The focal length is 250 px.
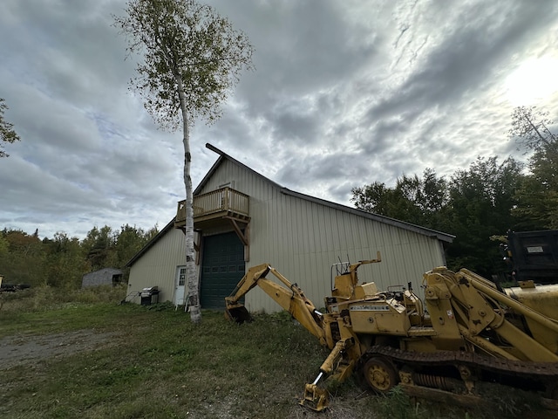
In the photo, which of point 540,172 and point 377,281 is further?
point 540,172

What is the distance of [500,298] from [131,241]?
45.3m

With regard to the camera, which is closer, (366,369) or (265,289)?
(366,369)

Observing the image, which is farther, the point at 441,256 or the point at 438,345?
the point at 441,256

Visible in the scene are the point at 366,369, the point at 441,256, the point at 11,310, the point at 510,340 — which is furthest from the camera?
the point at 11,310

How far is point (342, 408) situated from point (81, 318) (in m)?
13.2

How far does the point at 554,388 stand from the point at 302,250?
7.60 metres

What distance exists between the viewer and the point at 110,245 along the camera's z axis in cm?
4469

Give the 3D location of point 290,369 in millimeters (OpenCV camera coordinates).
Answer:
(220, 2991, 4688)

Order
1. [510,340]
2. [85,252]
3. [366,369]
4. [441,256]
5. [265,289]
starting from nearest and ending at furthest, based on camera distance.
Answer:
[510,340] → [366,369] → [265,289] → [441,256] → [85,252]

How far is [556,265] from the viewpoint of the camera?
3.71m

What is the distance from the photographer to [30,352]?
261 inches

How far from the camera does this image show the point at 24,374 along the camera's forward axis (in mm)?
5070

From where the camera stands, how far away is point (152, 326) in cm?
905

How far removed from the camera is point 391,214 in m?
24.1

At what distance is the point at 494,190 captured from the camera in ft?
66.3

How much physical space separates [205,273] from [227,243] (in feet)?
6.87

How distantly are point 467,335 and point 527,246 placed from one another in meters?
1.90

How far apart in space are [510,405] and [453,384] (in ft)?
1.74

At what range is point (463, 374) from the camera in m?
3.07

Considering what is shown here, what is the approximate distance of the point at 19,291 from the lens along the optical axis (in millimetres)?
20062

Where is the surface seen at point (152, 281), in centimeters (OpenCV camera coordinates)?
(-759, 431, 1501)

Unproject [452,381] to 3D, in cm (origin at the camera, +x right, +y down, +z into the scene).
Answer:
(218, 216, 315)
